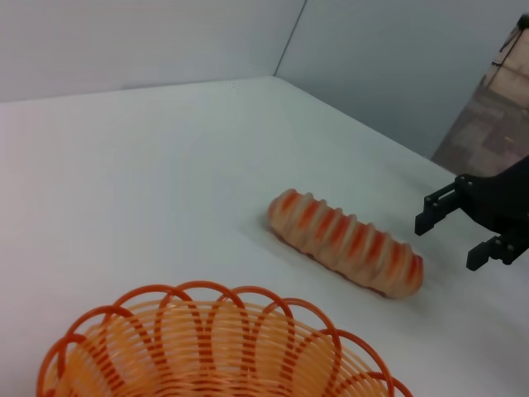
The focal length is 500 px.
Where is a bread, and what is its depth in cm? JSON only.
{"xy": [348, 244], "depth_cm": 41.6}
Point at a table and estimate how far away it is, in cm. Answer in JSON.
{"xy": [248, 124], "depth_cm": 64.3}
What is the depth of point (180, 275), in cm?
34.7
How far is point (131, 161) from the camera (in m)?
0.451
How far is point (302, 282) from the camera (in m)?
0.395
